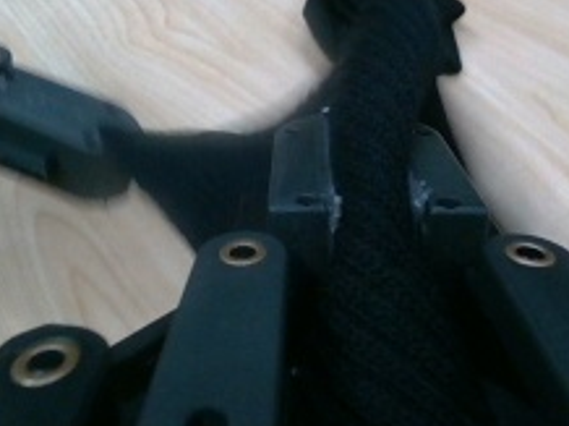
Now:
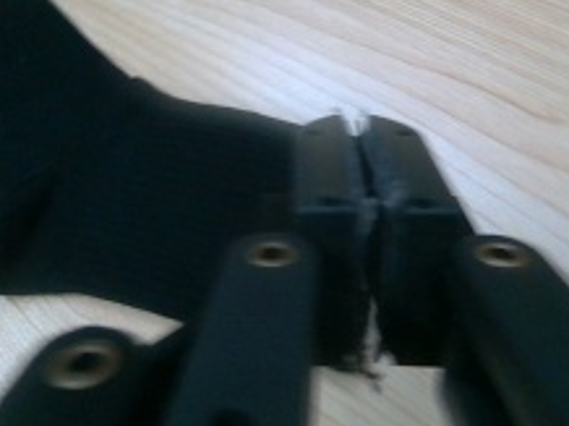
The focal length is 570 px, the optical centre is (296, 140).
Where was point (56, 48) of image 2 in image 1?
hidden
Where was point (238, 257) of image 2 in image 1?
on the gripper
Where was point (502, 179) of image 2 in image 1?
out of view
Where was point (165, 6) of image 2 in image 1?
hidden
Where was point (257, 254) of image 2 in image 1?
on the gripper
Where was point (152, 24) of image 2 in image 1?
hidden
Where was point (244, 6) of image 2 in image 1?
hidden
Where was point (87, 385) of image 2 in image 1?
on the gripper
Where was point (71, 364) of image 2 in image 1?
on the gripper
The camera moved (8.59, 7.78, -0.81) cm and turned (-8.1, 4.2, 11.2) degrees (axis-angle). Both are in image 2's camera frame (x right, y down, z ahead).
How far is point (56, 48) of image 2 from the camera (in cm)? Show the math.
Same point in image 1: hidden, so can't triangulate
Estimated depth ~ 23.4 cm
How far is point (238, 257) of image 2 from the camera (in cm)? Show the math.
Same point in image 1: it moves with the camera, so can't triangulate
Estimated depth ~ 7.1 cm
